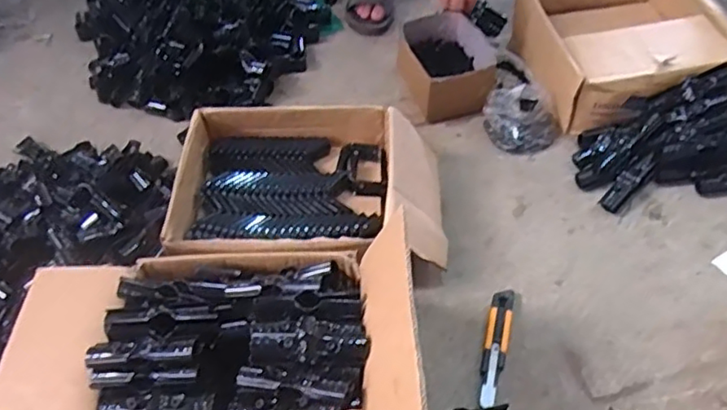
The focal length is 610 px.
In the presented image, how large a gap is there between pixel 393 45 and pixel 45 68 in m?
0.761

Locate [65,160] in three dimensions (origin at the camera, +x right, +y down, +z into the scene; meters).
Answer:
(-0.532, -0.080, 1.070)

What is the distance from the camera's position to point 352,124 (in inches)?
40.35

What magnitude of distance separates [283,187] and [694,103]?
2.243ft

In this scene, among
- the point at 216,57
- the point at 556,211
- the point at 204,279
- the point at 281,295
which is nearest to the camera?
the point at 281,295

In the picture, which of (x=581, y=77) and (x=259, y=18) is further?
(x=259, y=18)

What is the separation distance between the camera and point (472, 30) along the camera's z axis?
124.5 centimetres

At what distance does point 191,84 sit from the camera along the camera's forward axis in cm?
121.3

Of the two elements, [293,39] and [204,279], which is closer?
[204,279]

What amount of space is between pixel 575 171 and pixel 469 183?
179mm

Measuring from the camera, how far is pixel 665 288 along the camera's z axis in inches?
36.17

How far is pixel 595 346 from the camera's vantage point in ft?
2.833

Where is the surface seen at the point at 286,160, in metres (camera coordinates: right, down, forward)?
(-0.132, -0.076, 1.040)

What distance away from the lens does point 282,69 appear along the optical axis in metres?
1.279

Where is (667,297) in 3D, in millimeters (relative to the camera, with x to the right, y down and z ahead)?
(446, 136, 908)

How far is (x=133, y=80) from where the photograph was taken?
1.237 metres

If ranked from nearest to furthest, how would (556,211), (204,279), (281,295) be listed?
(281,295) < (204,279) < (556,211)

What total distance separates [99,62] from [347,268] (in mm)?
748

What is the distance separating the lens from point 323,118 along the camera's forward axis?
1018 millimetres

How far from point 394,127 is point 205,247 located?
13.52 inches

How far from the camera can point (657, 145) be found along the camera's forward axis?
40.55 inches

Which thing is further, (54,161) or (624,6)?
(624,6)

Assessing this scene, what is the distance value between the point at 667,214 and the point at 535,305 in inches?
11.20
